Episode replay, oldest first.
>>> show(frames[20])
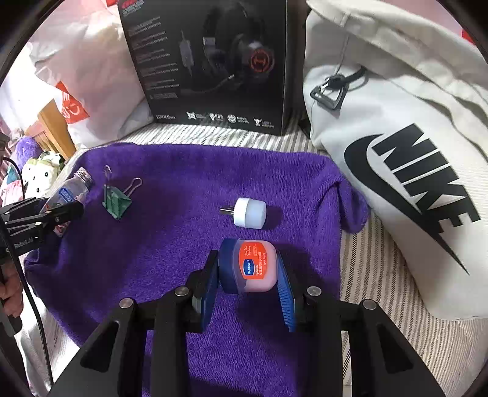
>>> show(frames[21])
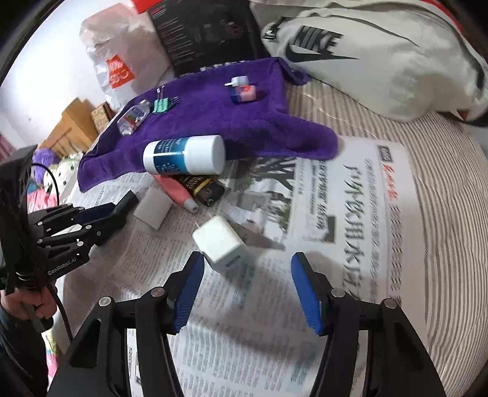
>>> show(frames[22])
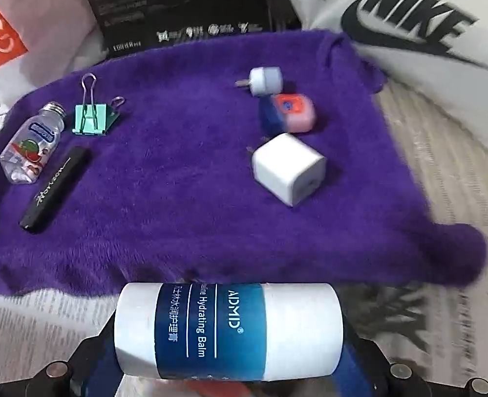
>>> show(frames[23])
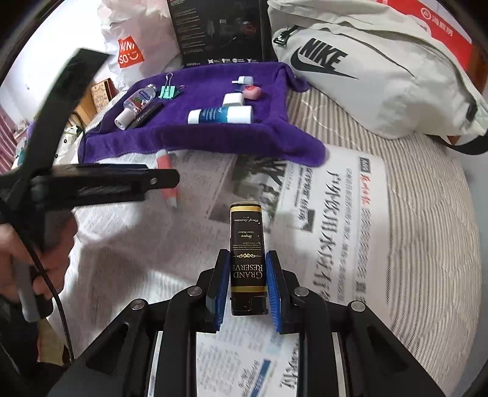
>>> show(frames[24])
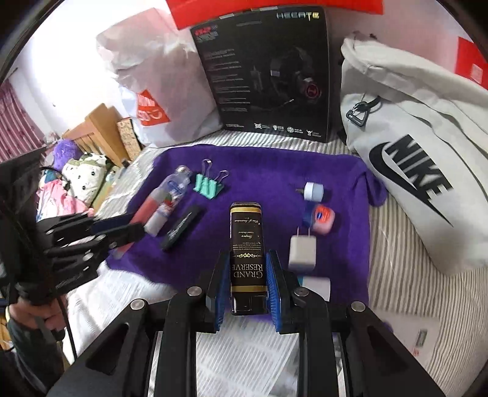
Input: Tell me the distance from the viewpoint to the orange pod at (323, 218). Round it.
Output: 20 centimeters
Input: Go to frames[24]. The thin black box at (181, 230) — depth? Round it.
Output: 24 centimeters
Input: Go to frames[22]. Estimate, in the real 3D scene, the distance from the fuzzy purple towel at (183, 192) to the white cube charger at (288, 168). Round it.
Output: 7 centimeters
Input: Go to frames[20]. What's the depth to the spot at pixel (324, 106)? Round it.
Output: 15 centimeters
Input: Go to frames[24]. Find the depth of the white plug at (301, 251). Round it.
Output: 18 centimeters
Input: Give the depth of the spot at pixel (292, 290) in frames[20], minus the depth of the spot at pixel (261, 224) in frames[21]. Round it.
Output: -7 centimeters
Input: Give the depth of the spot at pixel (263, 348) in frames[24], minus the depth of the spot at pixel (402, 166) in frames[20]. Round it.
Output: 6 centimeters
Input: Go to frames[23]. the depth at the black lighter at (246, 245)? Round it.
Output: 12 centimeters
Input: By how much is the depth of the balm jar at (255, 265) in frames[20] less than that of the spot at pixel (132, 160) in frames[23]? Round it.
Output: 13 centimeters
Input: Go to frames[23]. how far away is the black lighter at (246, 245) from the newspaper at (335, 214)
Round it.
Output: 10 centimeters
